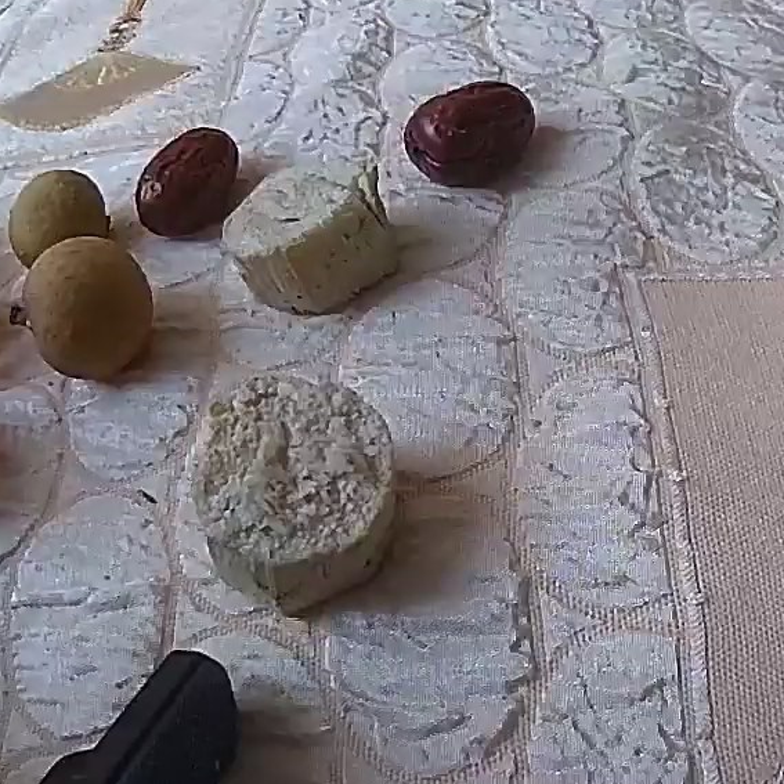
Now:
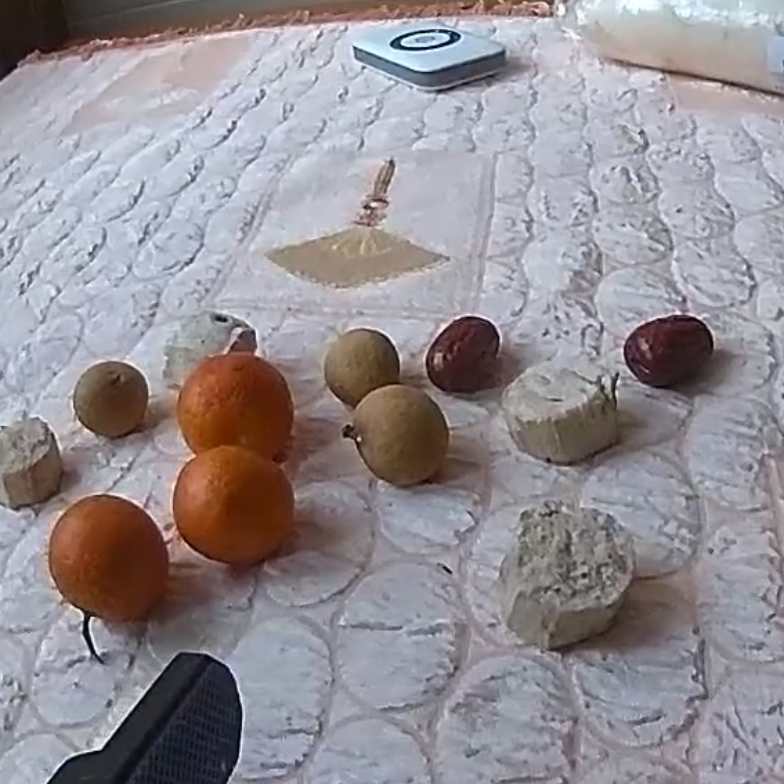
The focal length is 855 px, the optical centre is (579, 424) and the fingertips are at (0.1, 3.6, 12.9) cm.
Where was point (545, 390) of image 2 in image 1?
[280, 209]
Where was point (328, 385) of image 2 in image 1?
[17, 254]
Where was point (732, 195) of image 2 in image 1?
out of view
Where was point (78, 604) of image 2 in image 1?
out of view
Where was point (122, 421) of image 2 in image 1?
out of view
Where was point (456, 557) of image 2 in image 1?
[163, 479]
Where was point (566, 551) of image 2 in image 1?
[281, 459]
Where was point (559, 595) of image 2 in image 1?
[268, 538]
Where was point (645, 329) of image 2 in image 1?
[429, 106]
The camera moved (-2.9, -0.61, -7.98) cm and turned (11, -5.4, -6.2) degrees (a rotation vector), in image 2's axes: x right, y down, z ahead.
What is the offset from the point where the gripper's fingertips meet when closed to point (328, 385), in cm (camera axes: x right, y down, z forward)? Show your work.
Same point in image 1: (17, 254)
Lens distortion: too large to triangulate
Depth ≈ 25.3 cm
Right of the camera ≈ -7.7 cm
Down from the camera ≈ -1.2 cm
From the fingertips = (right, down, depth) - fingertips = (-7.7, -1.2, 25.3) - (0.1, 3.6, 12.9) = (-7.8, -4.8, 12.4) cm
Between the fingers? no
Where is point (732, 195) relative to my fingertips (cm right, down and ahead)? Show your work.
Same point in image 1: out of view, so can't triangulate
Depth ≈ 35.2 cm
Right of the camera ≈ 6.5 cm
Down from the camera ≈ -9.8 cm
From the fingertips = (right, down, depth) - fingertips = (6.5, -9.8, 35.2) - (0.1, 3.6, 12.9) = (6.4, -13.4, 22.3) cm
Between the fingers? no
